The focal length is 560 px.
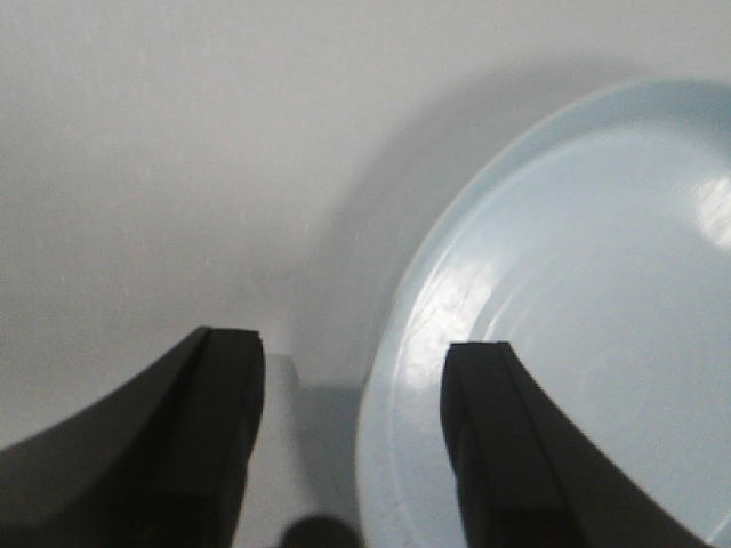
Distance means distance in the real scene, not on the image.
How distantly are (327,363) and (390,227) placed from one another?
4.2 cm

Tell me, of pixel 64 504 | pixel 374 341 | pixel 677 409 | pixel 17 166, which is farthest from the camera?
pixel 677 409

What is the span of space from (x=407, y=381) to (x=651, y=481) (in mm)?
102

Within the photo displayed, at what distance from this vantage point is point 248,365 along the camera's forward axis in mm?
103

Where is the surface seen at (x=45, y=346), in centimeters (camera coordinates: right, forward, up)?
(-7.8, 13.8, -2.4)

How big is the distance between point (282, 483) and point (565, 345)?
0.096 meters

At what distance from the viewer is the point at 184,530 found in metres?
0.075

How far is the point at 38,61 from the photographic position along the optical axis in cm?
12.8

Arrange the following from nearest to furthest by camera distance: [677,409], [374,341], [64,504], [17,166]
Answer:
[64,504] < [17,166] < [374,341] < [677,409]

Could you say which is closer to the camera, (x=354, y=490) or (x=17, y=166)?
(x=17, y=166)

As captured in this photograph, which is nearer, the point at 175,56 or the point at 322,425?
the point at 175,56

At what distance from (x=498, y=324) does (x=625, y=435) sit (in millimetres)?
65

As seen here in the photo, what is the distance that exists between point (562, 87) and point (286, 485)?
0.140 m

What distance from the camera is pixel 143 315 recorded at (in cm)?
14.3

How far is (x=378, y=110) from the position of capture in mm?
151

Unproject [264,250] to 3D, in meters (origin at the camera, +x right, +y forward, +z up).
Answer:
(-0.027, 0.149, 0.000)

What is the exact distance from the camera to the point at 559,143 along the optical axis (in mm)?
168

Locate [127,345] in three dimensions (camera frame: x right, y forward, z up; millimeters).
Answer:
(-61, 143, -25)

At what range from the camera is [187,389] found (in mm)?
95

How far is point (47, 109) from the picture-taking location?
13.0 cm

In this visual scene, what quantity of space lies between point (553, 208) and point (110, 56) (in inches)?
5.01

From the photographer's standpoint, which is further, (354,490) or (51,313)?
(354,490)

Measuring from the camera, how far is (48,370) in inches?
5.46
